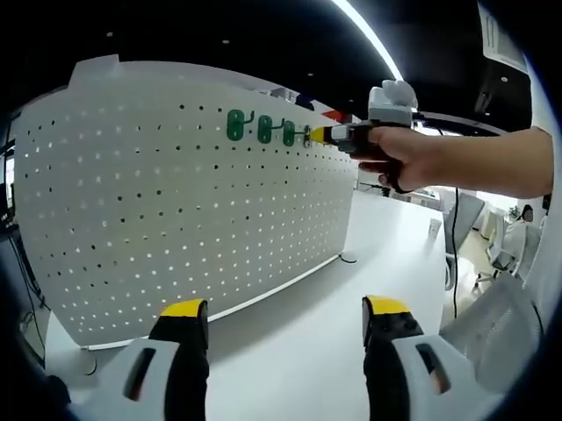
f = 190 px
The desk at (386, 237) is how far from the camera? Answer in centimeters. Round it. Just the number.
70

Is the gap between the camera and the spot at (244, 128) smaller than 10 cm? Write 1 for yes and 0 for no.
0

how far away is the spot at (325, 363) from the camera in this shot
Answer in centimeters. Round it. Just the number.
21

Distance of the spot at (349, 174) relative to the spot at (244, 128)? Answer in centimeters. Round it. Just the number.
33

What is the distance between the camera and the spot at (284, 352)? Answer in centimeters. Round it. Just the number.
23

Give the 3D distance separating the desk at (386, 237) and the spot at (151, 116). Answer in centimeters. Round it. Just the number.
84

